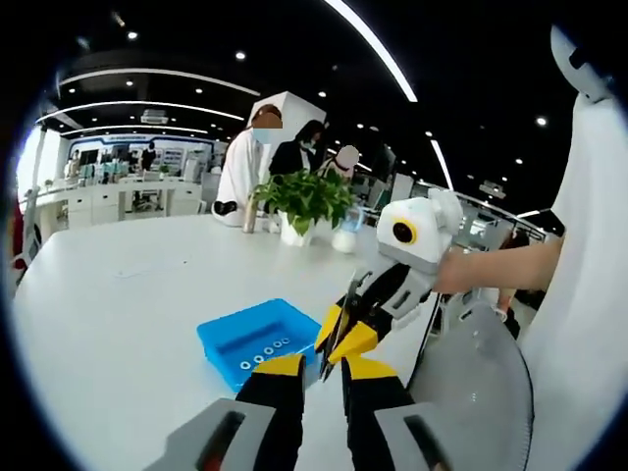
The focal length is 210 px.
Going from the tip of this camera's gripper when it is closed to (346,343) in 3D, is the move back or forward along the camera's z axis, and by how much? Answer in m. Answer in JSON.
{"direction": "forward", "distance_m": 0.061}

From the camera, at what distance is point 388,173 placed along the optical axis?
1.93 meters

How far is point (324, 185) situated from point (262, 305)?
0.54 m

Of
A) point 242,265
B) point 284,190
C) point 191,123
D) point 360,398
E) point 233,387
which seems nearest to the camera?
point 360,398

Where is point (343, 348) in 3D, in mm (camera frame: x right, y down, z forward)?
(15, 86, 175)

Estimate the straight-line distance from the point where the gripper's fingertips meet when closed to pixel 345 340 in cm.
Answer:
6.8

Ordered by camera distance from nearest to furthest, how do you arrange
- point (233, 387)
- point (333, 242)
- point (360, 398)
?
point (360, 398) < point (233, 387) < point (333, 242)

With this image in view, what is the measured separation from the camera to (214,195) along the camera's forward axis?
2160mm

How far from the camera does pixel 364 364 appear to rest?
3.55 inches

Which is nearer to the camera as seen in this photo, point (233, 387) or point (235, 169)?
point (233, 387)

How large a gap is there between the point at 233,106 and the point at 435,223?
4.75 m

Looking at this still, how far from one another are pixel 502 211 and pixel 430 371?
20.171 feet

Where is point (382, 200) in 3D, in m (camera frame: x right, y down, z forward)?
(0.514, -0.507, 1.852)

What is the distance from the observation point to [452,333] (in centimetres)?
34.8

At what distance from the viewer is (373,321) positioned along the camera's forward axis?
18.4cm

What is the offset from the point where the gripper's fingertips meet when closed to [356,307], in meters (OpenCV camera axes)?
(0.027, -0.004, 0.092)

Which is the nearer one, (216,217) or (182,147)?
(216,217)

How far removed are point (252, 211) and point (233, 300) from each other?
0.55 meters

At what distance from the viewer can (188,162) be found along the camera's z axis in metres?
2.38

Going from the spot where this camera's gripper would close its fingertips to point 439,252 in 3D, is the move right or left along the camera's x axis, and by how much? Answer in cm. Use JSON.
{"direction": "right", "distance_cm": 10.7}

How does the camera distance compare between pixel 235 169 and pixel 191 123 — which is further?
pixel 191 123

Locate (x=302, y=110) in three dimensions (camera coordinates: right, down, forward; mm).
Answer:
(-378, -2205, 2591)

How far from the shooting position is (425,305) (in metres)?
0.58

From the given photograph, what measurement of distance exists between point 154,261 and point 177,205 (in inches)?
90.21

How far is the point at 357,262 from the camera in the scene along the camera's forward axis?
32.74 inches

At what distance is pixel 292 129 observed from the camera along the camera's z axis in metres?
2.64

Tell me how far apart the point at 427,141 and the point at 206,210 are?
3.88 metres
